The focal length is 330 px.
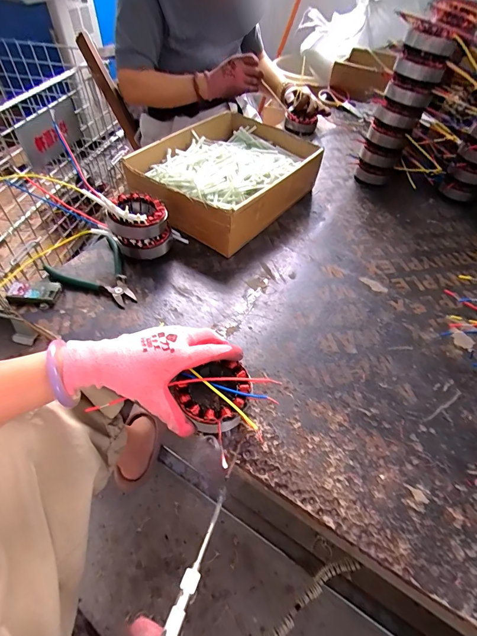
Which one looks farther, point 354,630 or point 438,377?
point 354,630

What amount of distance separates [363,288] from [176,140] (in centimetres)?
43.3

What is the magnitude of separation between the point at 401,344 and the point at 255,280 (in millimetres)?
233

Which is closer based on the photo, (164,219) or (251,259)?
(164,219)

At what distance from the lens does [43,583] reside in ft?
1.17

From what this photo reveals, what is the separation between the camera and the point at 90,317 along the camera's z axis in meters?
0.47

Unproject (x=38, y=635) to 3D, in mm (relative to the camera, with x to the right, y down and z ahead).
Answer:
(-205, 325, 339)

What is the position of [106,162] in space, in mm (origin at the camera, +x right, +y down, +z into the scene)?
(-490, -578, 1230)

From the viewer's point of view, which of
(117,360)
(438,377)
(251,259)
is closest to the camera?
(117,360)

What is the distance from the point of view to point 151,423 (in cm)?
71.7

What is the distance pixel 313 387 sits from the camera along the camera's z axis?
417 millimetres

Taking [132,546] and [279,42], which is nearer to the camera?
[132,546]

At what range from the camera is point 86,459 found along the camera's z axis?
1.318 feet

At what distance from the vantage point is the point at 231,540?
29.89 inches

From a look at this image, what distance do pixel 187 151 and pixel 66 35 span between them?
4.773 ft

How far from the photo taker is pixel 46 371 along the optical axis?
314 mm

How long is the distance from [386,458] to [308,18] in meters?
1.64

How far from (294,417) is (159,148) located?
51.0cm

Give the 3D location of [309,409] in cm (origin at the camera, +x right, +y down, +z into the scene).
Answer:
(8.5, 11.0, 39.9)

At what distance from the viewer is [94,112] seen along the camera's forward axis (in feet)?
3.74

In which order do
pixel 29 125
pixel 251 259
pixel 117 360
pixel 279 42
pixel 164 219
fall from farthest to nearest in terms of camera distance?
pixel 279 42 → pixel 29 125 → pixel 251 259 → pixel 164 219 → pixel 117 360

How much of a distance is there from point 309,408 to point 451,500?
166 millimetres

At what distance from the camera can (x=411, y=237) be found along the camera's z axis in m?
0.62
